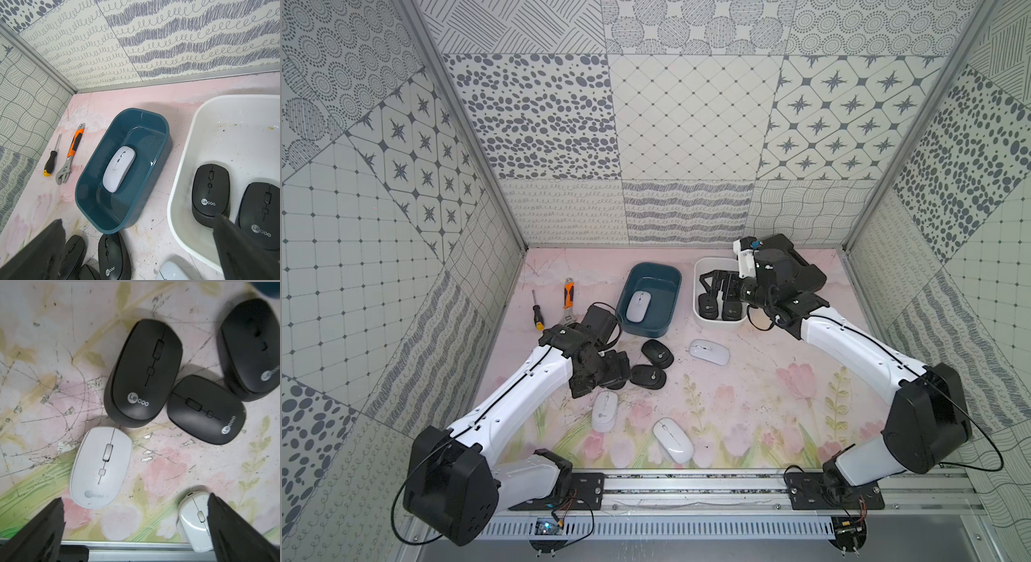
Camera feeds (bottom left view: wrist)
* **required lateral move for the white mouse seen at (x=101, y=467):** left
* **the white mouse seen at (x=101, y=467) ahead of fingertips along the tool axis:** 6.1 cm
